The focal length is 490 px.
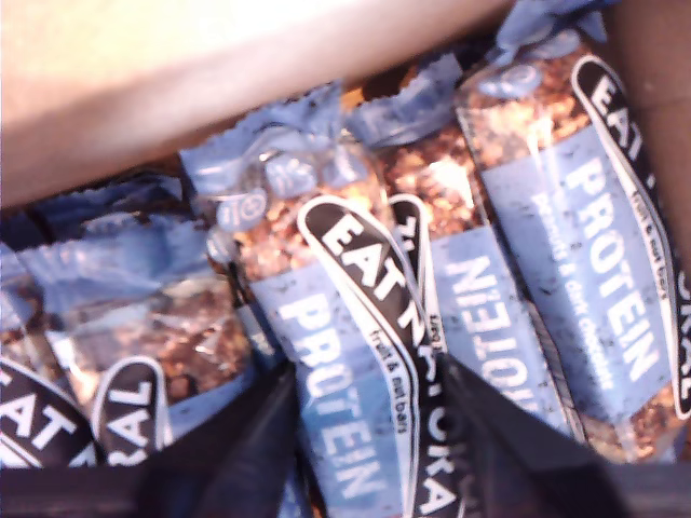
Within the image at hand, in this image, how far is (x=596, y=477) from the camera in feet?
0.182

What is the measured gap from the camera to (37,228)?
0.359 ft

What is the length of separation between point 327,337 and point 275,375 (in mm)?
18

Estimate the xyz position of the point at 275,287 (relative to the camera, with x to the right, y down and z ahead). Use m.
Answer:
(-0.017, 0.005, 0.107)

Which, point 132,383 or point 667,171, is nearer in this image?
point 132,383

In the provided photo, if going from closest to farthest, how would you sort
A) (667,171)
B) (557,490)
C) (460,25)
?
(557,490)
(460,25)
(667,171)

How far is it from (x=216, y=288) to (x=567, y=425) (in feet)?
0.316

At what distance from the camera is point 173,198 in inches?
4.55

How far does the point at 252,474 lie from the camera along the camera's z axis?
8.7cm

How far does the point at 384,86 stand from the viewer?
4.82 inches

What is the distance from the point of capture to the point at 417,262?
0.121 m

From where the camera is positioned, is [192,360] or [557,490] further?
[192,360]

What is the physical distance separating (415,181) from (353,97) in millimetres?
27

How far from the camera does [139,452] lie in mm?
105

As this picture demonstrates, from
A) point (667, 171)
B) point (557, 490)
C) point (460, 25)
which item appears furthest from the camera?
point (667, 171)

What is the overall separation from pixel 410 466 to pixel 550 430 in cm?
3.6

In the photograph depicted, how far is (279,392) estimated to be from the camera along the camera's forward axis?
0.106 metres

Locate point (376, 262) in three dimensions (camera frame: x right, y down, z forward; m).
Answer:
(0.005, -0.001, 0.109)

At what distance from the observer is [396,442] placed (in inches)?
4.38

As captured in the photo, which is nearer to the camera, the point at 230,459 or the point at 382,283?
the point at 230,459

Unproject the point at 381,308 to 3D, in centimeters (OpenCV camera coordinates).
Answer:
(0.6, 1.0, 10.9)

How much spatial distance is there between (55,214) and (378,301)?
7.5 cm

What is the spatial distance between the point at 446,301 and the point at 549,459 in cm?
5.0
